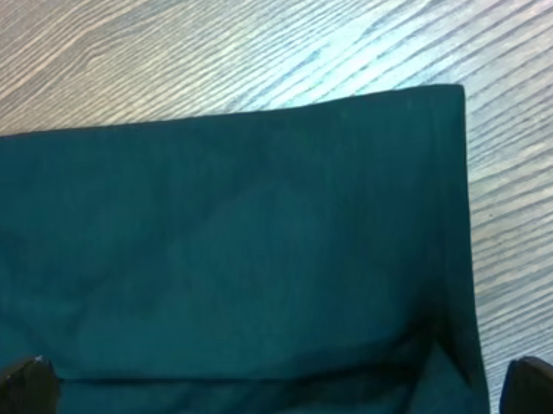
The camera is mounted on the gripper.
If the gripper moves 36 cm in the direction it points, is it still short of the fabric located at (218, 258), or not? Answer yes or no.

no

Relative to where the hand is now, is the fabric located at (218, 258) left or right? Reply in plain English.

To grasp the fabric located at (218, 258), the jaws have to slide left.

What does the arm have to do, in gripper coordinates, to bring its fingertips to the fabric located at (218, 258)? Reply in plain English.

The hand-frame displacement from the fingertips to the fabric located at (218, 258) is 4.4 cm left, 10.4 cm down and 22.1 cm forward.

